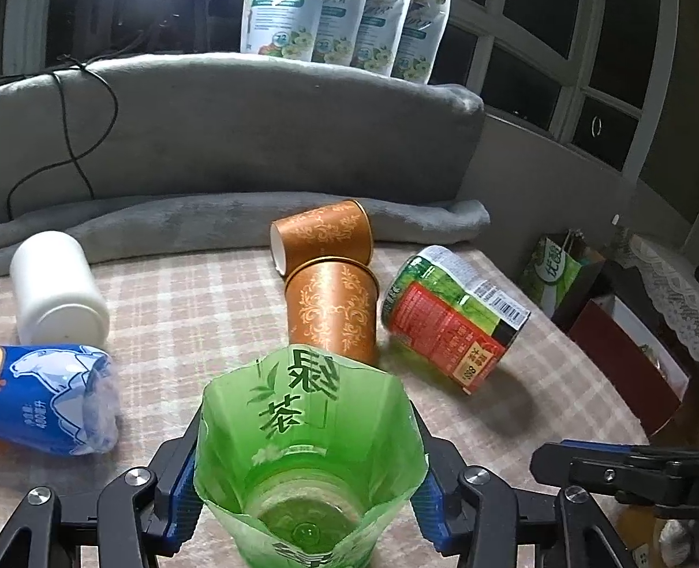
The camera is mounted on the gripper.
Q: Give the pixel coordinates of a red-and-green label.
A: (453, 319)
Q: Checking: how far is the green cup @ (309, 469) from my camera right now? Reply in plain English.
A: Depth: 4.4 inches.
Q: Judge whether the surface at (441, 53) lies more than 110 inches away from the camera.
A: No.
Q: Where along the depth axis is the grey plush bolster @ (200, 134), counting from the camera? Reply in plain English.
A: Looks like 12.5 inches.
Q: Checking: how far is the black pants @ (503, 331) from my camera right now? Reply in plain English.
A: I don't see any black pants in this image.
